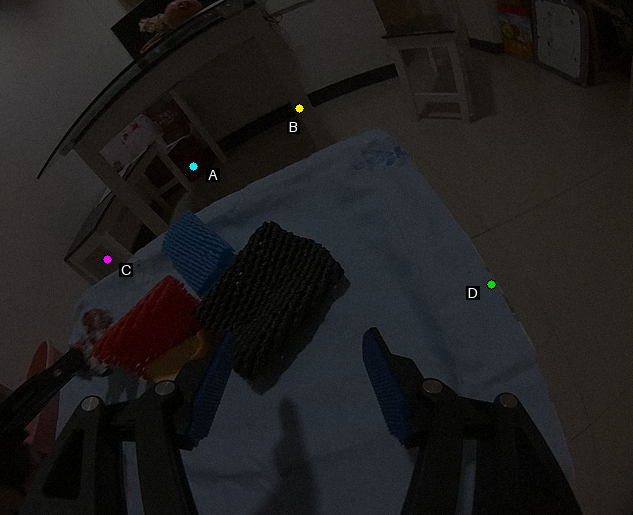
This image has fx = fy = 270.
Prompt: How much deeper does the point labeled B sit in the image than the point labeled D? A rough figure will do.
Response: 52 cm.

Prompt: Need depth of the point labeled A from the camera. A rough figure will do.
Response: 166 cm.

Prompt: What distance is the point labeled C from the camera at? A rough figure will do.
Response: 110 cm.

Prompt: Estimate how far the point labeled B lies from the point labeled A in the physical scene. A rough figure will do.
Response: 130 cm.

